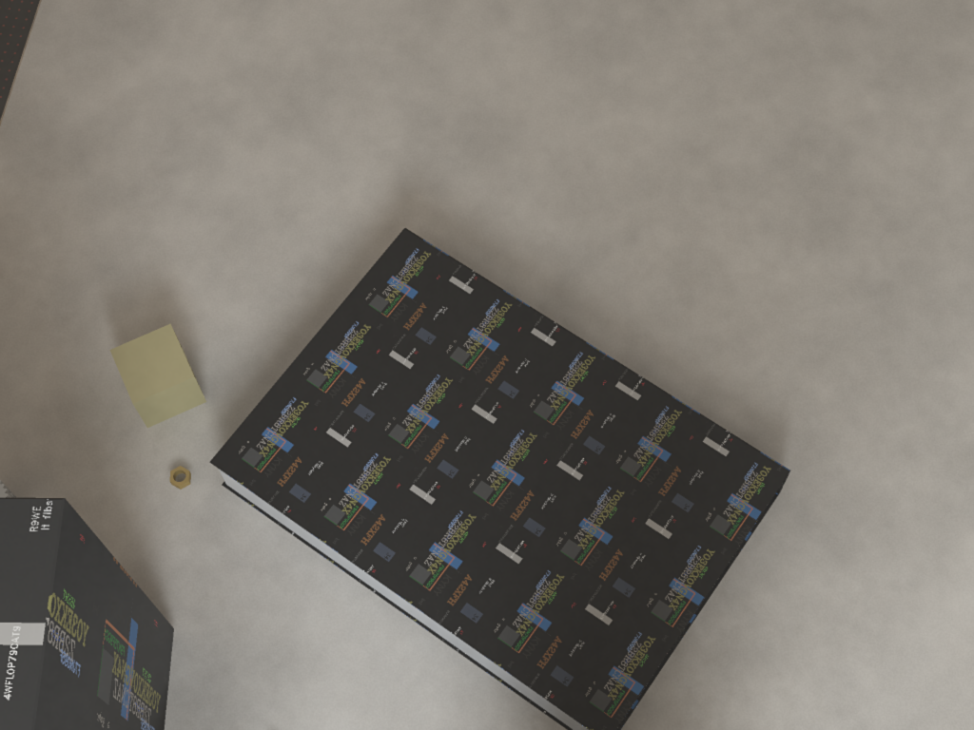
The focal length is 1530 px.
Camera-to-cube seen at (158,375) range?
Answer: 76.0 centimetres
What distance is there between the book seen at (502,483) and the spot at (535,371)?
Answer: 6.1 centimetres
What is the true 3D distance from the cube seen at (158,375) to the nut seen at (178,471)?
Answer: 5.0 centimetres
